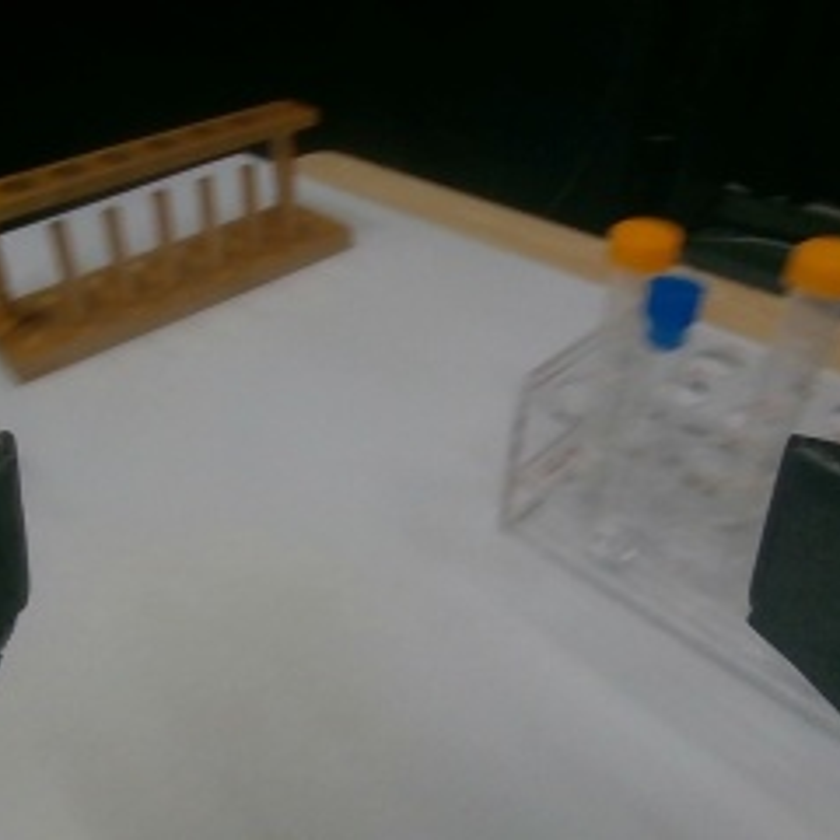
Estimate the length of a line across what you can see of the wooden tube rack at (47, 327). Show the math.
True size ≈ 10.4 cm
Edge pixels: (117, 146), (169, 320)
Size in pixels = sqrt((169 - 117)^2 + (320 - 146)^2) = 182 px
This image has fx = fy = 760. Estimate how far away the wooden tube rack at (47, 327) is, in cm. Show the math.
Distance from the camera = focal length * true size / size in pixels = 760 * 10.4 / 182 = 43.4 cm
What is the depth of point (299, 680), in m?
0.258
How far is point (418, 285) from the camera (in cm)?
47.4
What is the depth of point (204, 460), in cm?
35.3
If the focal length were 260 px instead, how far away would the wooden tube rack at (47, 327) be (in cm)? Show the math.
Distance from the camera = focal length * true size / size in pixels = 260 * 10.4 / 182 = 14.9 cm
